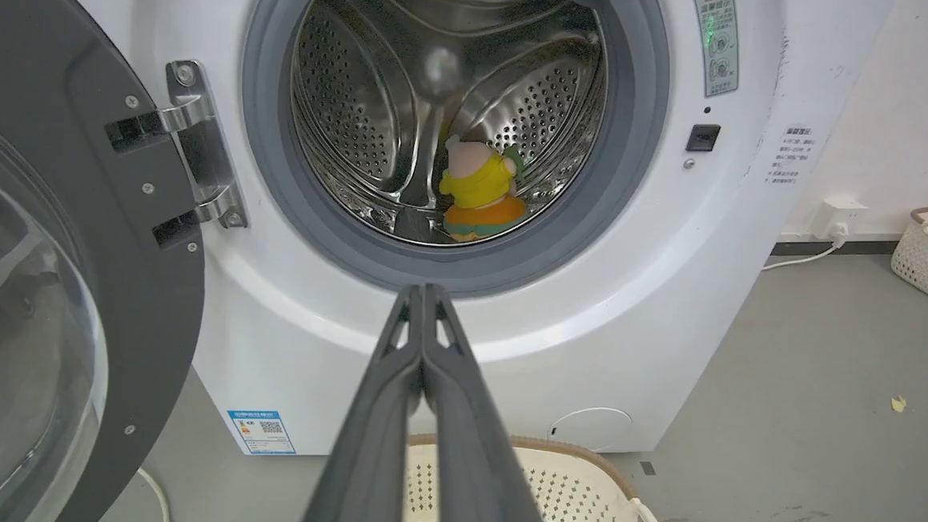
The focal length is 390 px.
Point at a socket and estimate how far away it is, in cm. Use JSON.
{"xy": [839, 206], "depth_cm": 89.4}
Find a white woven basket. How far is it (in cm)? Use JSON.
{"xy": [593, 509], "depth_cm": 45.7}
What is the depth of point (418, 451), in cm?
46.3
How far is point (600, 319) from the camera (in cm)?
41.4
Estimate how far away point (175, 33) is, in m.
0.279
